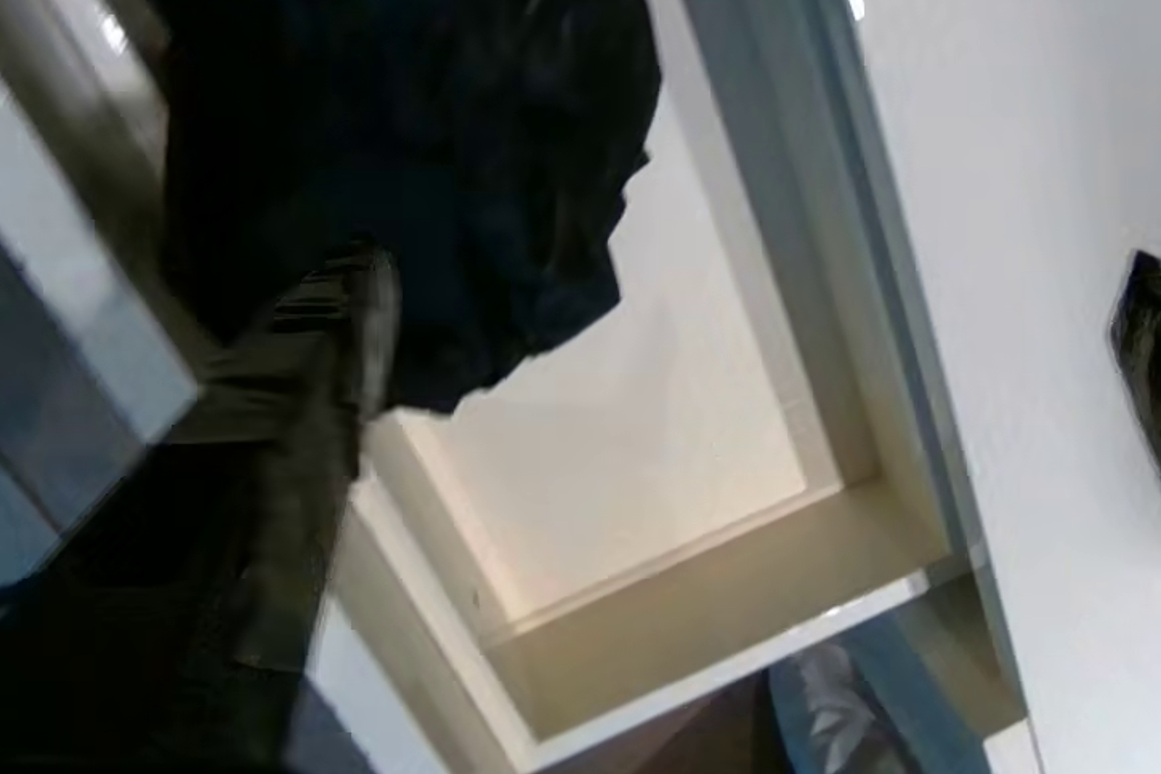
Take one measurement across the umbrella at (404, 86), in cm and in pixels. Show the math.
Real span ≈ 14.5 cm
Edges: (161, 86), (659, 86)
Span in pixels = 659 - 161 = 498 px
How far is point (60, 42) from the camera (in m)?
0.259
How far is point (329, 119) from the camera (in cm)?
26.5
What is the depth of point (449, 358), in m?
0.303
